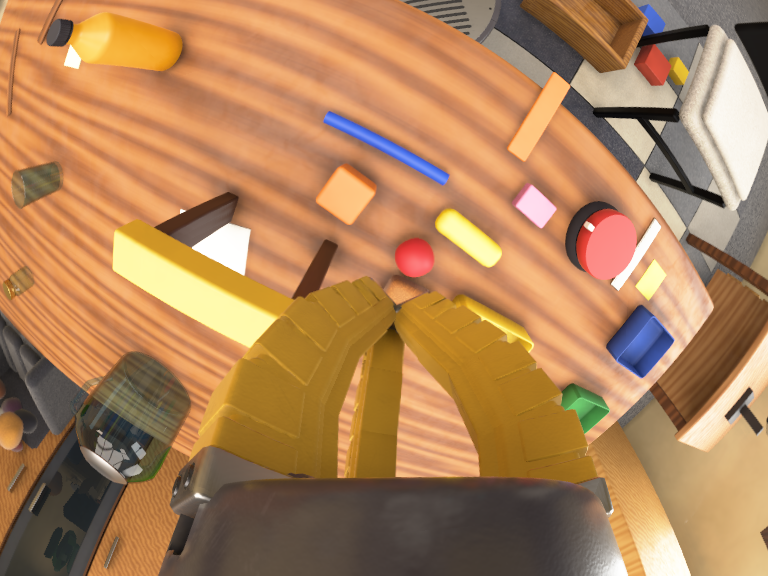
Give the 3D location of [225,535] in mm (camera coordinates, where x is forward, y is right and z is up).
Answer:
(23, -18, -27)

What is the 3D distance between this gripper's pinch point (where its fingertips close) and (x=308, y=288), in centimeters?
16.3

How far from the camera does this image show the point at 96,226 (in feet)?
1.247

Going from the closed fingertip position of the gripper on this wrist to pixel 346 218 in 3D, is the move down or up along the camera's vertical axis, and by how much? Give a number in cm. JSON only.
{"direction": "up", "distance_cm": 9.0}

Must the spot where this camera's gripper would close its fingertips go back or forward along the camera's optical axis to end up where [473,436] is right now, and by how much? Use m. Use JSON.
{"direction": "back", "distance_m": 0.063}

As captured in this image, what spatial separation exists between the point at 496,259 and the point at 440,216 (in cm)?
9.2

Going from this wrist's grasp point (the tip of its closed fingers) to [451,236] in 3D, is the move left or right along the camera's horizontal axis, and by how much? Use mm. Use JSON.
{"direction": "right", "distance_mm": 79}

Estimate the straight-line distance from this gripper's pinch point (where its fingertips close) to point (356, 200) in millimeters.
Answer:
220

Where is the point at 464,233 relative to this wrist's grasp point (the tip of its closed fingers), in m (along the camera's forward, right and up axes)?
(0.228, 0.094, 0.080)

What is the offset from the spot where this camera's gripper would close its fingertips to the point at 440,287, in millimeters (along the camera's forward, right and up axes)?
(292, 75, 14)

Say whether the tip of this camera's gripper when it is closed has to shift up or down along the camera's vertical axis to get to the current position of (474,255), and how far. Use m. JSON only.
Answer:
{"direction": "up", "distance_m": 0.055}

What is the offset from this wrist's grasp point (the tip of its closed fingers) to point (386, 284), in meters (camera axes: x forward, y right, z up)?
(0.280, 0.000, 0.018)

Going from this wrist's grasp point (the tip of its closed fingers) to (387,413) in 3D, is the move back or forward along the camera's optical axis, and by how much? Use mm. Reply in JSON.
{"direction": "back", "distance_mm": 28}

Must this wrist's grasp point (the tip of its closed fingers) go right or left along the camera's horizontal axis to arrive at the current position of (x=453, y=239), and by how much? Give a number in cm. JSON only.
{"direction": "right", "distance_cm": 8.2}

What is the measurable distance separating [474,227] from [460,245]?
0.094 feet

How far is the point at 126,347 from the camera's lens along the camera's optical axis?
0.507 m

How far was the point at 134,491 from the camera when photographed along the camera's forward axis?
4.227 feet

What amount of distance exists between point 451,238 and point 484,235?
43 millimetres

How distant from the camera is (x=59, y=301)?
1.509 feet

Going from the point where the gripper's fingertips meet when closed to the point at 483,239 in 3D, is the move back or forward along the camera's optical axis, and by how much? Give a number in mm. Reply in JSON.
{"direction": "forward", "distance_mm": 233}
